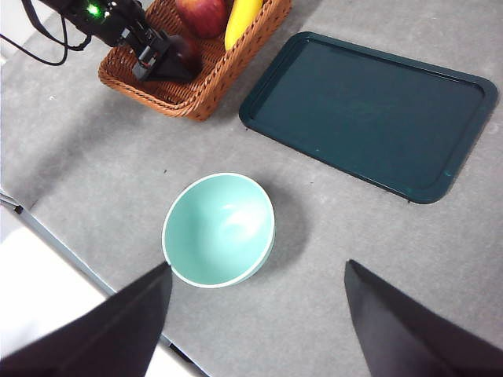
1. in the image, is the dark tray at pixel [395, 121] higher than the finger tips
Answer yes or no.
Yes.
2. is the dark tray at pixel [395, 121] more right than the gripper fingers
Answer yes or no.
Yes.
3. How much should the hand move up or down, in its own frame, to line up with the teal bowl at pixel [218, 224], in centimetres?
down by 12
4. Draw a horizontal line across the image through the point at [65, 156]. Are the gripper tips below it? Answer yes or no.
Yes.
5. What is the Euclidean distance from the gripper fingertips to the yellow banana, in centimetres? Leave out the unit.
43
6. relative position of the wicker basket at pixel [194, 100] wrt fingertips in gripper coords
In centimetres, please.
left by 8 / up by 2 / forward by 33
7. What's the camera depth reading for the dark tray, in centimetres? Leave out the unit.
40
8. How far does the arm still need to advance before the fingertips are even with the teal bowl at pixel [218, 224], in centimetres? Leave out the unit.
26
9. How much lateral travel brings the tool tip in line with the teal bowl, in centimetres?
left by 5
